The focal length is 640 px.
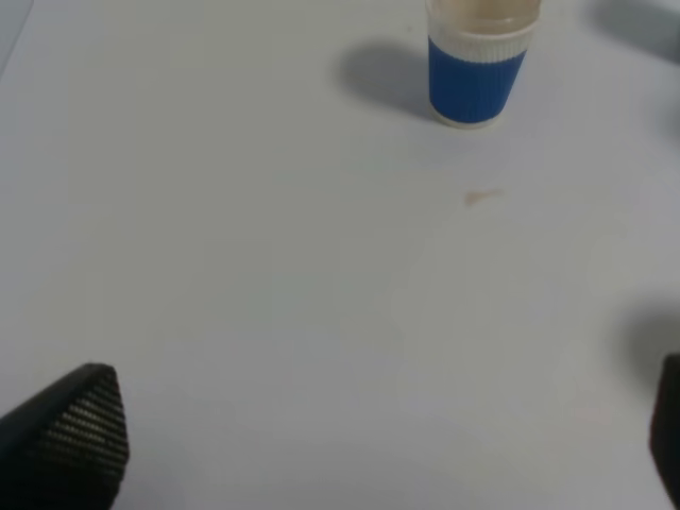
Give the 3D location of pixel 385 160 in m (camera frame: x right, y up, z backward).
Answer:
(0.033, 0.065, -0.470)

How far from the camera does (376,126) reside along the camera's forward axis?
0.49 meters

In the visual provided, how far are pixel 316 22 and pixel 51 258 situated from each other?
0.982ft

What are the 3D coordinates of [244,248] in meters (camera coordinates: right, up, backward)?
(-0.063, 0.001, -0.429)

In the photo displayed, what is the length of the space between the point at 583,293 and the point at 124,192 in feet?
1.04

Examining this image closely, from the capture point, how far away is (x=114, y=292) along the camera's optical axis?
409mm

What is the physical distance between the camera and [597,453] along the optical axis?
33.7 centimetres

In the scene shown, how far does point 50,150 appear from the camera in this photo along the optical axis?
1.616 ft

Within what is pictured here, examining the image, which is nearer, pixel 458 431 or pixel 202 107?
pixel 458 431

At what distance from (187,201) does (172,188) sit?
1.7 centimetres

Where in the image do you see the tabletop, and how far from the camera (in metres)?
(266, 299), 0.404 metres

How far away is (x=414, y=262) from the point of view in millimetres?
417

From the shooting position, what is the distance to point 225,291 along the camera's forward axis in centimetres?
40.8

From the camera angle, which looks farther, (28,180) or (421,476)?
(28,180)

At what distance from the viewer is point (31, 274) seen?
0.42 m

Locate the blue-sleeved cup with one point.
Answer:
(476, 74)

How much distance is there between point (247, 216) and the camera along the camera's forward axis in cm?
44.5

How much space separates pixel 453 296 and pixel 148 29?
0.37 m
